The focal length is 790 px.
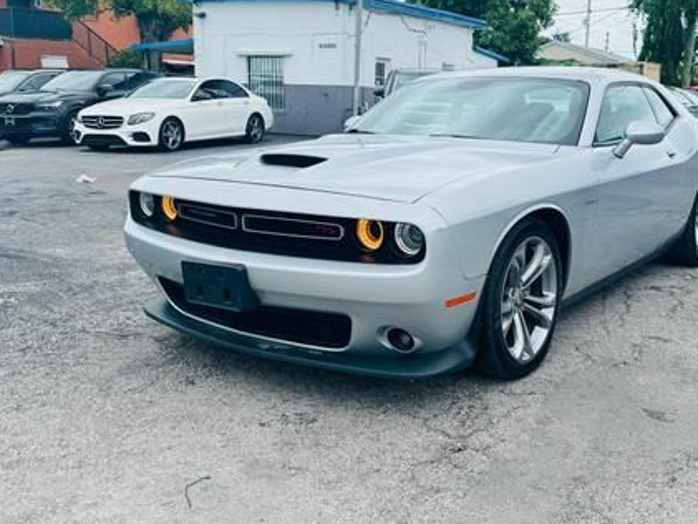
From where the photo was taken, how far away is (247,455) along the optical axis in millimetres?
2835

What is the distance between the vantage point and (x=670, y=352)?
3.83 meters

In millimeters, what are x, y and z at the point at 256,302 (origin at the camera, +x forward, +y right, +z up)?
(3117, -359, -157)

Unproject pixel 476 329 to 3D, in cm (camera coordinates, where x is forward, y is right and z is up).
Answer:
(320, 52, -27)

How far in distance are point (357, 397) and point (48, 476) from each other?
46.8 inches

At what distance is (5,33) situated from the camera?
105 ft

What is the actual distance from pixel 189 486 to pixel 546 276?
1818mm

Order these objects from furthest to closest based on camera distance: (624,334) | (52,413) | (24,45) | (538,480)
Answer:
(24,45), (624,334), (52,413), (538,480)

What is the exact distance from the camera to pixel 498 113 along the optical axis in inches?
164

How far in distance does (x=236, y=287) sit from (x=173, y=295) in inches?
25.0

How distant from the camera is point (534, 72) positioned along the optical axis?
449cm

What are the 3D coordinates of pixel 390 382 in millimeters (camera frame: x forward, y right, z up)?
(3444, 182, -520)

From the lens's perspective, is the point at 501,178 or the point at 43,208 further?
the point at 43,208

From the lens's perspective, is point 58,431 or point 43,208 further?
point 43,208

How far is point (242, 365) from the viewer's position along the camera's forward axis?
364 cm

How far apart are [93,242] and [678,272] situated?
450 centimetres

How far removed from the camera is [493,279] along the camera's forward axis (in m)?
3.14

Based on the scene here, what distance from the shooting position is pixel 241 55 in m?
21.1

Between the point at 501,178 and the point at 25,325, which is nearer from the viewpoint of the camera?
the point at 501,178

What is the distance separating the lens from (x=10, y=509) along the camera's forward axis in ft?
8.24

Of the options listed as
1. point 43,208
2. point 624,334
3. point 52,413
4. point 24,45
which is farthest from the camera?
point 24,45

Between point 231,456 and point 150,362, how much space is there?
1.05 metres

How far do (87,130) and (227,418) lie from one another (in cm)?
1188
